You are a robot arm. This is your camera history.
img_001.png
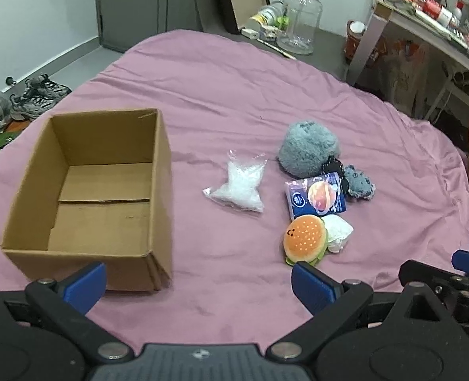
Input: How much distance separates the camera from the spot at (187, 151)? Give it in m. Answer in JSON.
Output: {"estimate_m": 0.436}
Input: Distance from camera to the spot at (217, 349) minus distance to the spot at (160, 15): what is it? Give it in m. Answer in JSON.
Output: {"estimate_m": -1.214}
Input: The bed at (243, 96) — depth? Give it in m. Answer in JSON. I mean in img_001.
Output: {"estimate_m": 0.551}
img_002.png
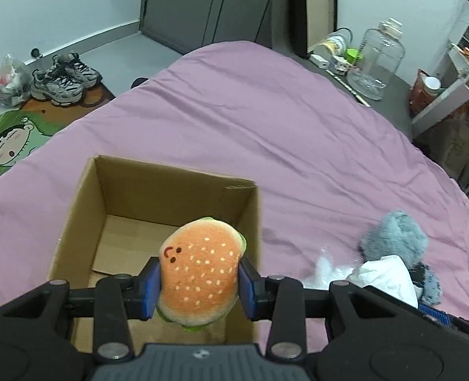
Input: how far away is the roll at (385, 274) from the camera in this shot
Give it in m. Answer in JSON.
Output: {"estimate_m": 0.142}
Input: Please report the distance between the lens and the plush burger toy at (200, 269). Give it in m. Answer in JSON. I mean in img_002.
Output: {"estimate_m": 0.128}
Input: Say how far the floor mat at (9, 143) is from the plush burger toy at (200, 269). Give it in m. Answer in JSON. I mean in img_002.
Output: {"estimate_m": 1.060}
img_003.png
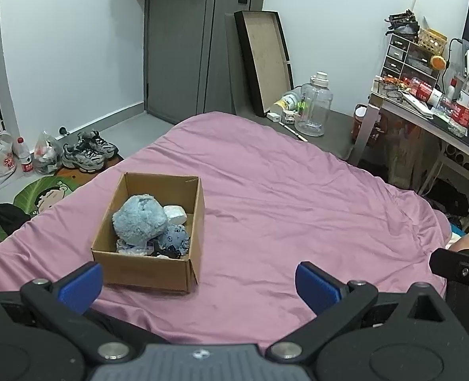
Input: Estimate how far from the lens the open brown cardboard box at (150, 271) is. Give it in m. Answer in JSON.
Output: {"estimate_m": 0.420}
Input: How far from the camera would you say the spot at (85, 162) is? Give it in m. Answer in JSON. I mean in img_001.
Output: {"estimate_m": 0.392}
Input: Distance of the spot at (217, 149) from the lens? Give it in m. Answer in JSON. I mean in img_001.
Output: {"estimate_m": 0.448}
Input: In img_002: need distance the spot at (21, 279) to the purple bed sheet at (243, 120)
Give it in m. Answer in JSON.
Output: {"estimate_m": 0.376}
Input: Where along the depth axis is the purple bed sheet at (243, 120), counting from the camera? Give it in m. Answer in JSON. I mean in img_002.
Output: {"estimate_m": 0.453}
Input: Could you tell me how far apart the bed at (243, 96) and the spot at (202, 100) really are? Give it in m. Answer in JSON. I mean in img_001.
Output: {"estimate_m": 0.082}
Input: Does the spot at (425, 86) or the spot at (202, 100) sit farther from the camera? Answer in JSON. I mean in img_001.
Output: {"estimate": "spot at (425, 86)"}
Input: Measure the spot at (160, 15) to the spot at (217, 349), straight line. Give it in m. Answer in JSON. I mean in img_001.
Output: {"estimate_m": 1.566}
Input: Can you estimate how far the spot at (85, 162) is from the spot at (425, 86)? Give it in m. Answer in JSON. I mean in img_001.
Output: {"estimate_m": 1.047}
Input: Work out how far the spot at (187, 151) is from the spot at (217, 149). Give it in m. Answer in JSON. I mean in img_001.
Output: {"estimate_m": 0.046}
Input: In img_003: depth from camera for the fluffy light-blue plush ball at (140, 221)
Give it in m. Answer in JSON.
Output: {"estimate_m": 0.456}
